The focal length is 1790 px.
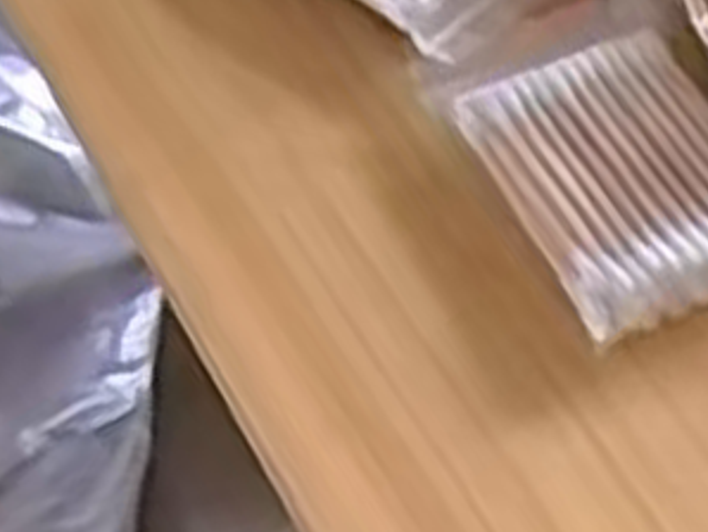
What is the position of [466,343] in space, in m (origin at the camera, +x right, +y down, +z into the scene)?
(0.025, 0.017, 0.400)

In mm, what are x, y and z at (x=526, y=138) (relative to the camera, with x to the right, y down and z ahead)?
(41, -30, 426)

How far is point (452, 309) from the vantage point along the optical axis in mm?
407

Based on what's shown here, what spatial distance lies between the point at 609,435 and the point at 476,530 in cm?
3.8

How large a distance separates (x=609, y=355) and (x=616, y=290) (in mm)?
14

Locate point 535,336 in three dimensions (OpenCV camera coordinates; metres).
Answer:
(0.041, 0.016, 0.399)

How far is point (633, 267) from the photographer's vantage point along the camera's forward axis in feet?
1.296

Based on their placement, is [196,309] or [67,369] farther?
[67,369]

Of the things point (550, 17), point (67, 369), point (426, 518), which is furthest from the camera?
point (67, 369)

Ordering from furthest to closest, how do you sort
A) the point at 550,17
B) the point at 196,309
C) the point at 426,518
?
the point at 550,17
the point at 196,309
the point at 426,518

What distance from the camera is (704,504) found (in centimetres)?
37.4

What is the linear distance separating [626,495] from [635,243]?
5.8 centimetres

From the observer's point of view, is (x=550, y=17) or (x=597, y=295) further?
(x=550, y=17)

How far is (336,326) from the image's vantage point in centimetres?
40.4

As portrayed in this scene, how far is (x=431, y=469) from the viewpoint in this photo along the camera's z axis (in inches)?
15.00

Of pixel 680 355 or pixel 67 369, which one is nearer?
pixel 680 355

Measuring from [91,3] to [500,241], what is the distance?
0.418 feet

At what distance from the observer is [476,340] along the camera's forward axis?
1.315ft

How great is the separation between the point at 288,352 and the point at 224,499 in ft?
1.881

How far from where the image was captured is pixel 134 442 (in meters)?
0.950

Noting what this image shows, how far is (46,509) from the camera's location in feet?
2.926

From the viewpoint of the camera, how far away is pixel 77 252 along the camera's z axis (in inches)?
36.80

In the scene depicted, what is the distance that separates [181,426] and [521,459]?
0.600 meters
